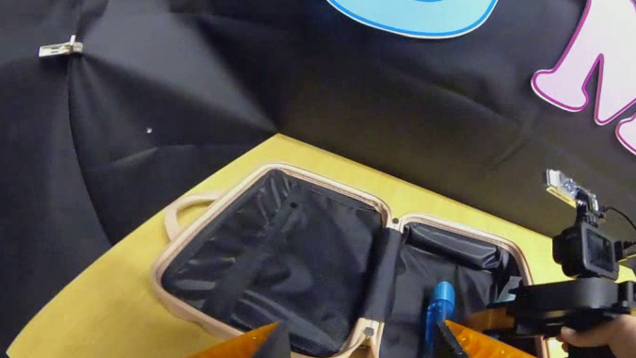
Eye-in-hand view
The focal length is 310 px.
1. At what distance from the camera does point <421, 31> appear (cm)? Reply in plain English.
Point <421, 31> lies at roughly 38.4 cm from the camera.
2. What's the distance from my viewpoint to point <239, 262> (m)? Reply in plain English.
Relative to the camera, point <239, 262> sits at a depth of 0.345 m.
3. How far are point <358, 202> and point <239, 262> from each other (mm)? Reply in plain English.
distance from point <358, 202> to point <239, 262> is roughly 223 mm
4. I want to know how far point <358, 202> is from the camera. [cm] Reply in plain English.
Point <358, 202> lies at roughly 48.0 cm from the camera.
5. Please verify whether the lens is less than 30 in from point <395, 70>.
yes
